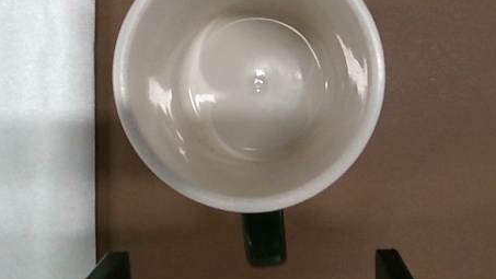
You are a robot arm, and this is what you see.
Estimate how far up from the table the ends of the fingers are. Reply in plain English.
The tips are 72 millimetres up.
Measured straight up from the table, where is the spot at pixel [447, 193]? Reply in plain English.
Its height is 0 millimetres.
